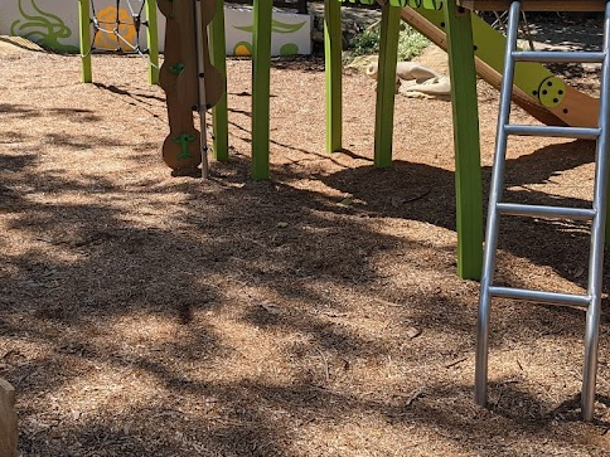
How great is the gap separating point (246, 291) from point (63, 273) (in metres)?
0.87

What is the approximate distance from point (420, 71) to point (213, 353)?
6.31 m

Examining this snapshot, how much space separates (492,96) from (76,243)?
5382 millimetres

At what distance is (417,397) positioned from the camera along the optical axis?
140 inches

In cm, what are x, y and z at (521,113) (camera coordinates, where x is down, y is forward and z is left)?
(-101, 901, -188)

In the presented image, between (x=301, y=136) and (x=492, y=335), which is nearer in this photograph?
(x=492, y=335)

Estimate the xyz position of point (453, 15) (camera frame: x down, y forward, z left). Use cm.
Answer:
(-89, 422, -61)

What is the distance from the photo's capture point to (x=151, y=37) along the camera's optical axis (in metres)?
8.99

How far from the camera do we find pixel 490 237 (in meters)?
3.51

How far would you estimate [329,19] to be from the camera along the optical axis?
6.74 meters

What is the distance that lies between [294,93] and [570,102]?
122 inches

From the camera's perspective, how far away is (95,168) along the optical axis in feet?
21.9

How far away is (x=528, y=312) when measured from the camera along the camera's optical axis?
436 cm

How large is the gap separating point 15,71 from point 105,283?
6.93 m

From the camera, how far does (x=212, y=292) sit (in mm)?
4448

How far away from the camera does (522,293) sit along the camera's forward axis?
3405mm

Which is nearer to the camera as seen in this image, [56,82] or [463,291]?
[463,291]

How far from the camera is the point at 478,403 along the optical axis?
138 inches

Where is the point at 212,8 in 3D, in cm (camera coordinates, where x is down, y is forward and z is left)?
(-136, 610, 57)

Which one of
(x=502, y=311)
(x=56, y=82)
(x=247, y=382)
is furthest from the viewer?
(x=56, y=82)

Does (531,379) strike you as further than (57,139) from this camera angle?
No

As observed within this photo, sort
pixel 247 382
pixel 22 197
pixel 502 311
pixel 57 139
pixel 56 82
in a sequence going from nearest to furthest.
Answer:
pixel 247 382, pixel 502 311, pixel 22 197, pixel 57 139, pixel 56 82

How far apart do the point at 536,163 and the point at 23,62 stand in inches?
263
